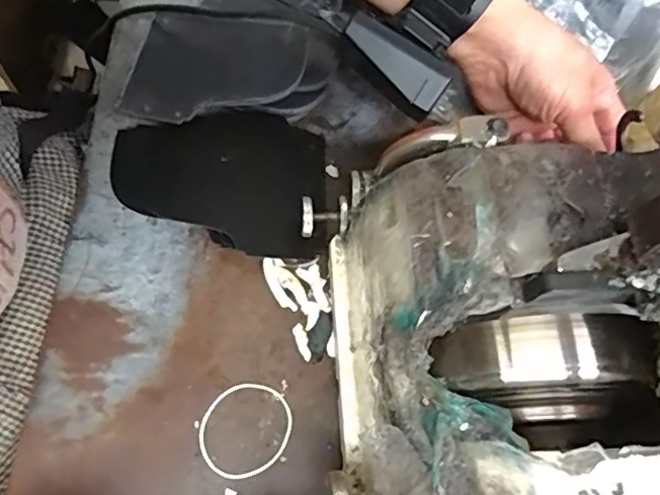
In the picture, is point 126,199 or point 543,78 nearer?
point 543,78

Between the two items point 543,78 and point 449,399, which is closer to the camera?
point 449,399

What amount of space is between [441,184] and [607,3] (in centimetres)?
24.1

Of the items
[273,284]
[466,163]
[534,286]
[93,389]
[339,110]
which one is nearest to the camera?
[534,286]

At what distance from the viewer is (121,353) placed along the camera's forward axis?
34.9 centimetres

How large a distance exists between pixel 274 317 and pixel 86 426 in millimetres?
128

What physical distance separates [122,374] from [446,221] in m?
0.214

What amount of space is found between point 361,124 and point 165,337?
0.664 ft

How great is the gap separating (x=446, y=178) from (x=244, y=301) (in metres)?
0.162

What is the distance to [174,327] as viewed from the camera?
1.177 ft

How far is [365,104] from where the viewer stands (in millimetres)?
429

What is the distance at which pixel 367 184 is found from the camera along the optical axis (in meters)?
0.324

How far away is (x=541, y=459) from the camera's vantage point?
0.724 ft

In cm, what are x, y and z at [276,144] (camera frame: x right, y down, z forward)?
(-3.7, -7.1, 40.2)

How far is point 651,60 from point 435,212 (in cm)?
27.8

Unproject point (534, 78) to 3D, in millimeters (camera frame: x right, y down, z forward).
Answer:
(117, -97, 346)

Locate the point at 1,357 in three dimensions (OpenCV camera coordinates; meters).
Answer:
(-0.192, 0.064, 0.329)

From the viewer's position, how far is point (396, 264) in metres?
0.275

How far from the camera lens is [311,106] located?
409mm

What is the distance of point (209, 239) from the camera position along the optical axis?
0.382m

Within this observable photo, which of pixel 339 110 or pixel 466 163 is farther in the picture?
pixel 339 110

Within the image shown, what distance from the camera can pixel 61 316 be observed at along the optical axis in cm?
35.2

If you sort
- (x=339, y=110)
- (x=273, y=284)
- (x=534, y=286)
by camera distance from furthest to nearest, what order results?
1. (x=339, y=110)
2. (x=273, y=284)
3. (x=534, y=286)
